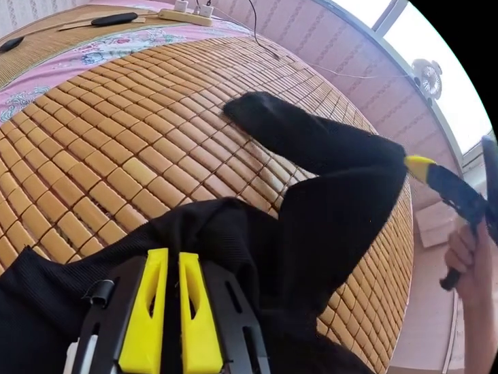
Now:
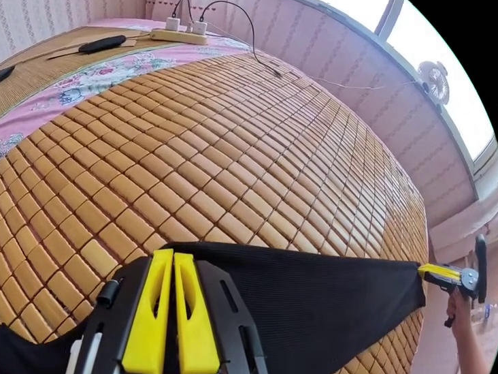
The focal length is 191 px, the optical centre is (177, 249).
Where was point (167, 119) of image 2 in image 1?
[186, 80]
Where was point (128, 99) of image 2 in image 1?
[150, 63]
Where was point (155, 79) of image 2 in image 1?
[171, 50]
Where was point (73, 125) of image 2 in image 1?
[102, 79]
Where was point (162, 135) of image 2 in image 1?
[185, 91]
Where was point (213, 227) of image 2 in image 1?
[231, 157]
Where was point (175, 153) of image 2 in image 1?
[196, 104]
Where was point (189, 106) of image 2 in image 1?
[204, 73]
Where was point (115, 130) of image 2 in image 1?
[144, 85]
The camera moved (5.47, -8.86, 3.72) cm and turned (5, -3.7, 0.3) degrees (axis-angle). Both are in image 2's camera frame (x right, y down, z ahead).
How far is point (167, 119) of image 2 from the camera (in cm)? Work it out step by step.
Match in image 1: (186, 80)
Lens distortion: too large to triangulate
Estimated depth ≈ 28.6 cm
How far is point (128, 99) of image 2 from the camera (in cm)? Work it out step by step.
Match in image 1: (150, 63)
Lens distortion: too large to triangulate
Estimated depth ≈ 30.3 cm
